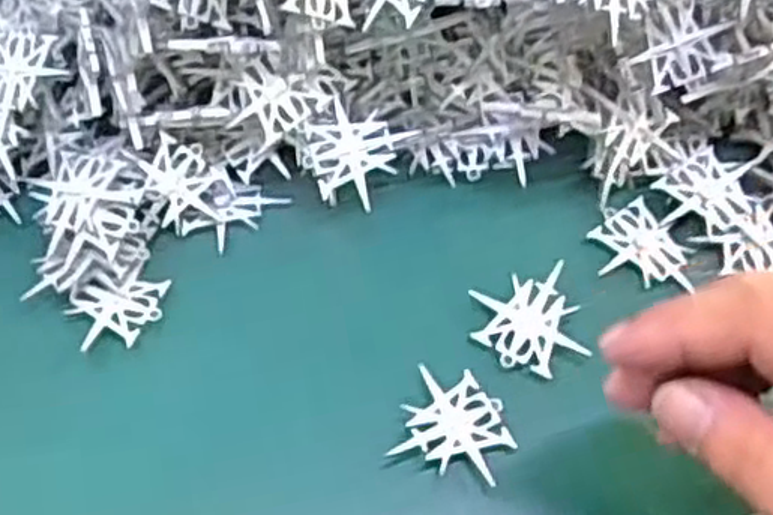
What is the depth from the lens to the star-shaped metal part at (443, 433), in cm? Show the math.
Opposite edges: (400, 405), (517, 443)
Actual size across the line of sight: about 3.9 cm
Size in pixels = sqrt((517 - 400)^2 + (443 - 405)^2) = 123 px
Focal length: about 960 px
Distance = focal length * actual size / size in pixels = 960 * 3.9 / 123 = 30.4 cm
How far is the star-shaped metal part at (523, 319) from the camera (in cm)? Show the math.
Opposite edges: (469, 338), (579, 306)
Actual size across the line of sight: about 3.8 cm
Size in pixels = sqrt((579 - 469)^2 + (338 - 306)^2) = 115 px
Distance = focal length * actual size / size in pixels = 960 * 3.8 / 115 = 31.7 cm
